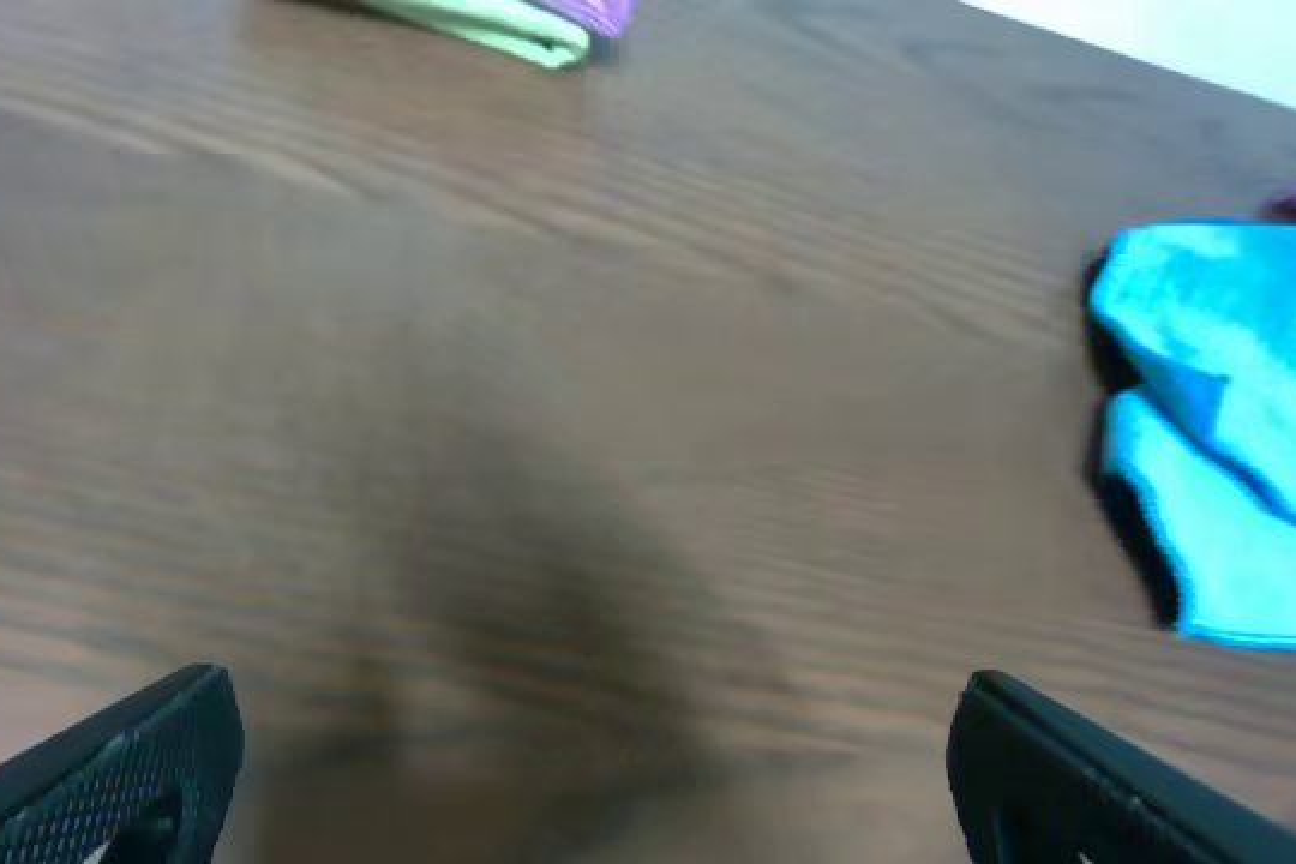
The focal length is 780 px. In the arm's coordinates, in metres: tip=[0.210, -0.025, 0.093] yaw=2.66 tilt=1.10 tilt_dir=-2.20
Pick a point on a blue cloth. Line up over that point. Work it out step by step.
Blue cloth: at (1218, 301)
Where the gripper would land: (454, 837)
Offset right in the image ≈ 0.334 m
Offset up in the image ≈ 0.240 m
Image right, in the arm's axes = (cos(yaw), sin(yaw)) = (cos(2.66), sin(2.66)) = (-0.886, 0.463)
Image up, in the arm's axes = (-sin(yaw), cos(yaw)) = (-0.463, -0.886)
Move = offset right × image right + offset up × image up = 0.334 × (-0.886, 0.463) + 0.240 × (-0.463, -0.886) = (-0.407, -0.058) m
Goal = tip + move = (0.210, -0.025) + (-0.407, -0.058) = (-0.197, -0.083) m
Length of the move = √((-0.407)² + (-0.058)²) = 0.411 m
Already lined up (within 0.02 m)? 0.411 ≥ 0.02, so no
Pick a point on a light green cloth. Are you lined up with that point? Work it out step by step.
Light green cloth: at (550, 51)
Where the gripper would land: (454, 837)
Offset right in the image ≈ 0.007 m
Offset up in the image ≈ 0.323 m
Image right, in the arm's axes = (cos(yaw), sin(yaw)) = (cos(2.66), sin(2.66)) = (-0.886, 0.463)
Image up, in the arm's axes = (-sin(yaw), cos(yaw)) = (-0.463, -0.886)
Move = offset right × image right + offset up × image up = 0.007 × (-0.886, 0.463) + 0.323 × (-0.463, -0.886) = (-0.156, -0.283) m
Goal = tip + move = (0.210, -0.025) + (-0.156, -0.283) = (0.054, -0.308) m
Length of the move = √((-0.156)² + (-0.283)²) = 0.323 m
Lined up (within 0.02 m)? 0.323 ≥ 0.02, so no
